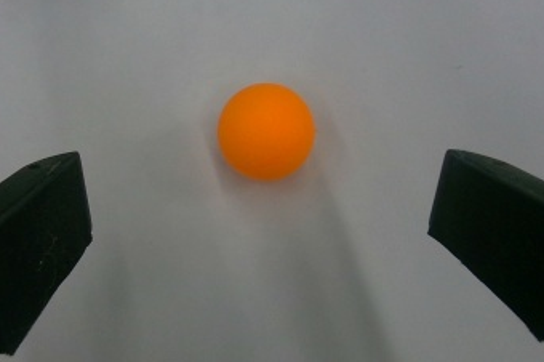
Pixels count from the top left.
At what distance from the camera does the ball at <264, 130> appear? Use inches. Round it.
5 in.
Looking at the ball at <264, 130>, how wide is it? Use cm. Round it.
4 cm.
